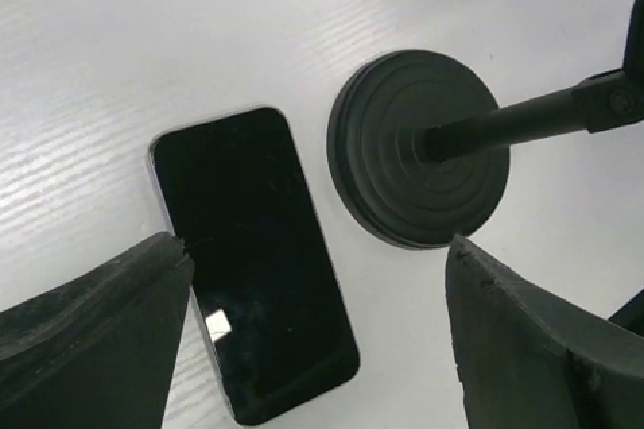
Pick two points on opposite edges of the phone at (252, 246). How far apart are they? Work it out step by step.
Physical size ≈ 14.4 cm
Edges: (213, 121), (301, 403)
Size in the image = √((301 - 213)² + (403 - 121)²) = 295 px
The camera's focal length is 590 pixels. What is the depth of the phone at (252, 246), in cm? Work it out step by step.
Depth = focal length · physical size / size in the image = 590 · 14.4 / 295 = 28.8 cm
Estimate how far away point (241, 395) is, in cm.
27.6
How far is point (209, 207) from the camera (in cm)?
27.8
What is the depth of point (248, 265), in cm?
28.2
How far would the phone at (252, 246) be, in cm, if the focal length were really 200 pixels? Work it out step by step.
Depth = focal length · physical size / size in the image = 200 · 14.4 / 295 = 9.8 cm
